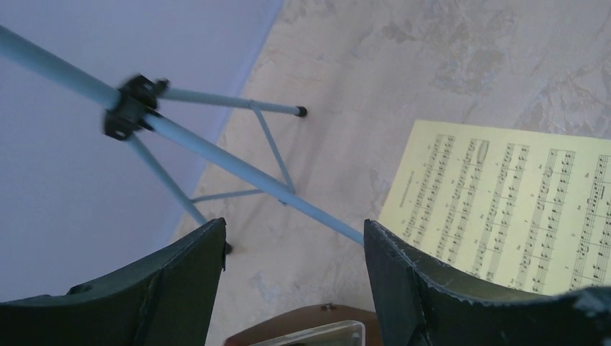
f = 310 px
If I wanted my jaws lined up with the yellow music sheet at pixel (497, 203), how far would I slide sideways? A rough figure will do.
Right by 9 in
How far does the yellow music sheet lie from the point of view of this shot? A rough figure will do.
Approx. 14 in
